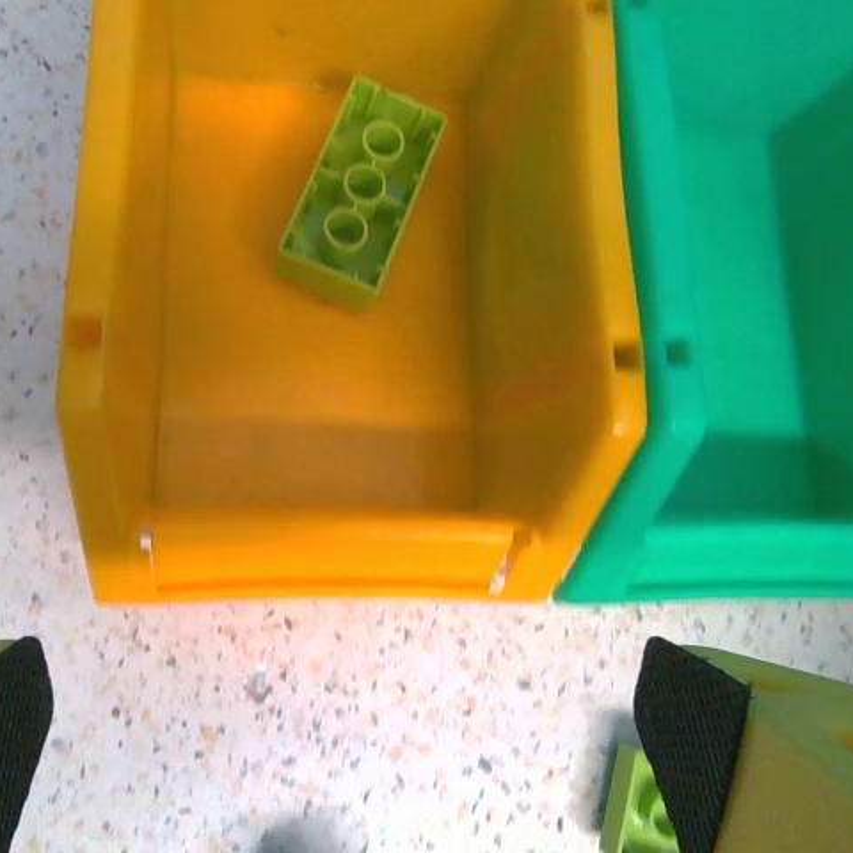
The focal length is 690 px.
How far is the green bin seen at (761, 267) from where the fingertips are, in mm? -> ~237 mm.
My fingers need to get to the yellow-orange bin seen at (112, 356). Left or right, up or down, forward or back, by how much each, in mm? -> 47 mm to the left; 22 mm up; 61 mm forward.
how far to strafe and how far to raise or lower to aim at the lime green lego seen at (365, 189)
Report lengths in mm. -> 5 mm to the right; 41 mm up.
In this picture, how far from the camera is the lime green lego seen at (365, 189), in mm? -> ~214 mm.
